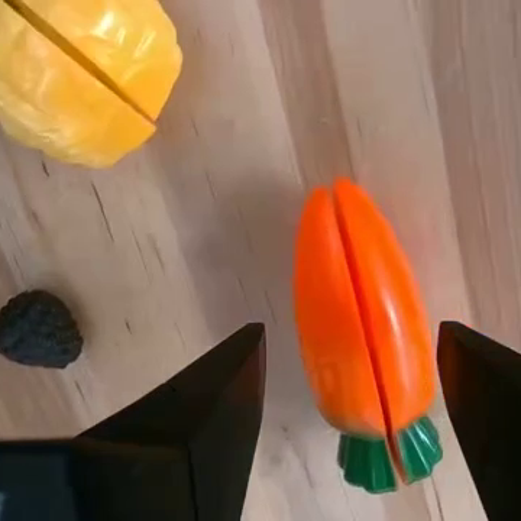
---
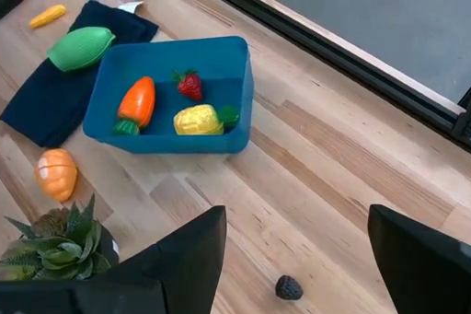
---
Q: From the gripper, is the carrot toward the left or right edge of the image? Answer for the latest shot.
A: left
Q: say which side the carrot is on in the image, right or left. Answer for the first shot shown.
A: right
